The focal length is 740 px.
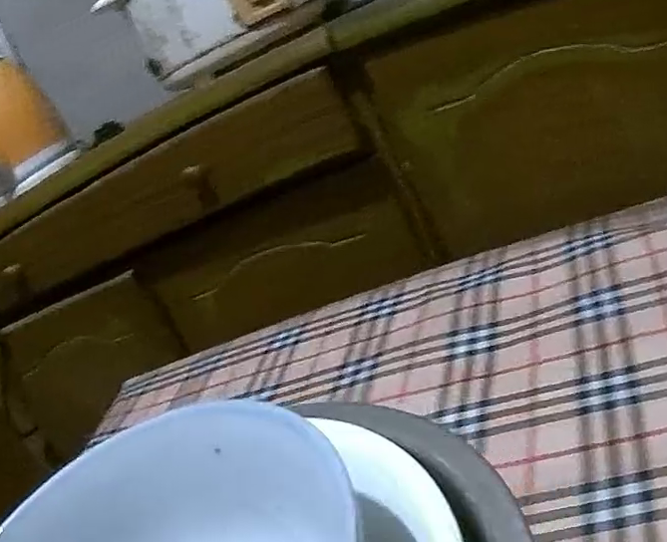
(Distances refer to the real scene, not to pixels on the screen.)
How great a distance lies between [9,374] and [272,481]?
1116mm

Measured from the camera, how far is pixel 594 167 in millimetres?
752

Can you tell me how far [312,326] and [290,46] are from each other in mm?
321

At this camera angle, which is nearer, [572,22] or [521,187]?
[572,22]

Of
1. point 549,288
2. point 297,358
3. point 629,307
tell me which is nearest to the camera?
point 629,307

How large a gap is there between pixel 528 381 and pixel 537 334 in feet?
0.181

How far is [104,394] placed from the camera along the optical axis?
1087mm

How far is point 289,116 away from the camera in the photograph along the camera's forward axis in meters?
0.803

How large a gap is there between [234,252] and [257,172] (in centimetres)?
12.7

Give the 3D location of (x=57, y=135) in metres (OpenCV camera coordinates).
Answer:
(-0.439, -0.232, 1.125)

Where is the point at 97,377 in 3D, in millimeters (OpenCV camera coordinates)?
(-358, 148, 1078)

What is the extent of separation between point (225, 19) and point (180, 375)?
47.7 cm

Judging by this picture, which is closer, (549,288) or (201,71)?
(549,288)

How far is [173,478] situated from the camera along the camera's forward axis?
0.168m

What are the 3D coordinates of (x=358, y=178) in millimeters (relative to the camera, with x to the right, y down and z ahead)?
(27, -106, 847)

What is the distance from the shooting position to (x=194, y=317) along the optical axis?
992 millimetres

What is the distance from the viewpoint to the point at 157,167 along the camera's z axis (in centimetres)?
87.4

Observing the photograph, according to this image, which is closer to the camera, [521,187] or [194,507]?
[194,507]

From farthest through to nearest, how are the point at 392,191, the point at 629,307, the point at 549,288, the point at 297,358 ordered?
the point at 392,191 → the point at 297,358 → the point at 549,288 → the point at 629,307

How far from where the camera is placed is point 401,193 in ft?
2.756

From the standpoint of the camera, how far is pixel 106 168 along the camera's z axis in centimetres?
91.0

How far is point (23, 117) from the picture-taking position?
108.1cm

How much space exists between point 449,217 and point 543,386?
381 millimetres
